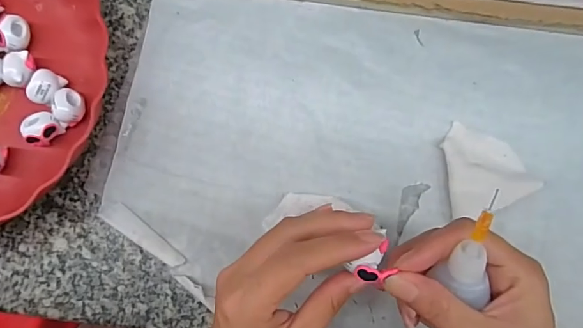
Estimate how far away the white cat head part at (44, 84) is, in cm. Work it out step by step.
Edge pixels: (53, 72), (35, 104)
Actual size ~ 2.7 cm
Size in pixels = sqrt((53 - 35)**2 + (104 - 72)**2) = 37 px
Focal length ~ 430 px
Distance = focal length * actual size / size in pixels = 430 * 2.7 / 37 = 31.4 cm
